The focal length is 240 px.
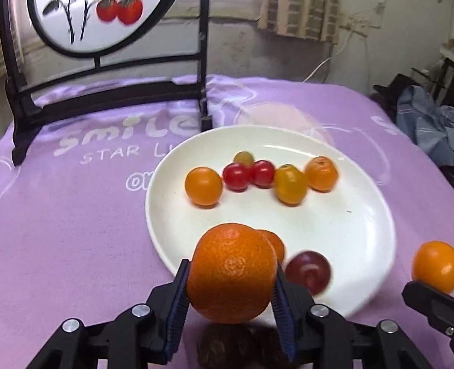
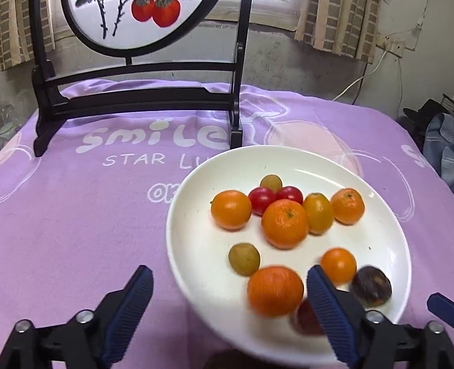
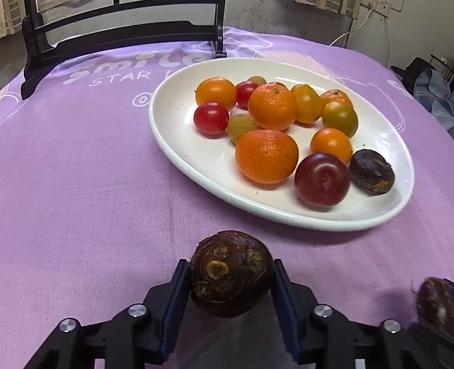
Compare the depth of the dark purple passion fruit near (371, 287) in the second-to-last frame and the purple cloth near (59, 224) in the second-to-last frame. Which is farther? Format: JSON {"estimate": "purple cloth"}
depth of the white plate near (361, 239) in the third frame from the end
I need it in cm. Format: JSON {"estimate_cm": 22.0}
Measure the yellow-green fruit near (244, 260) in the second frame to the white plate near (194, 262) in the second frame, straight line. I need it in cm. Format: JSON {"estimate_cm": 4.2}
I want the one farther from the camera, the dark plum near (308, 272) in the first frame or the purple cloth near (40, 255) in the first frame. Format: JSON {"estimate": "purple cloth"}
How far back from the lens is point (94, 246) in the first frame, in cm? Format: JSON {"estimate_cm": 20.0}
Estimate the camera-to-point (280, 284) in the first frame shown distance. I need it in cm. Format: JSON {"estimate_cm": 9.1}
